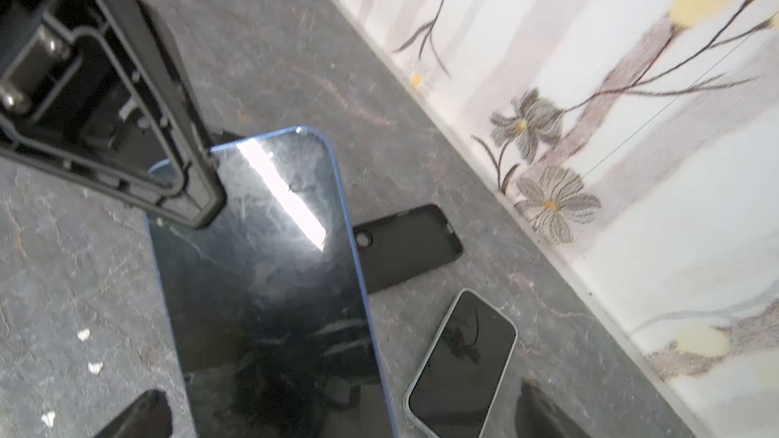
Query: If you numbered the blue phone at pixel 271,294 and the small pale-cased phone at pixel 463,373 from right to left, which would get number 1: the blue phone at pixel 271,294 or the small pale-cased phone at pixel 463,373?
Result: the small pale-cased phone
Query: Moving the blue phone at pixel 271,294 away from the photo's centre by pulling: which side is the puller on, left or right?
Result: left
